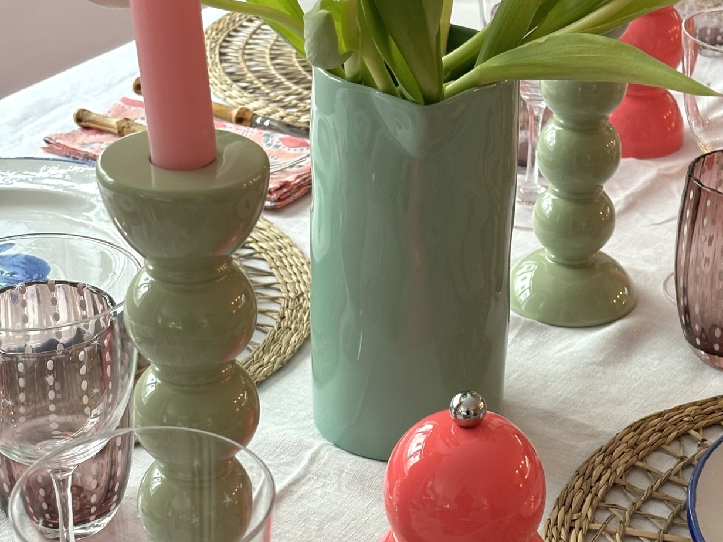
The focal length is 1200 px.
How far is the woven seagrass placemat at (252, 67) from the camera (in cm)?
108.3
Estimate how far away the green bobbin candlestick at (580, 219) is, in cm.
80.3
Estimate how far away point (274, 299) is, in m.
0.810
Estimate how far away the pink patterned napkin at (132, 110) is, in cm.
94.2
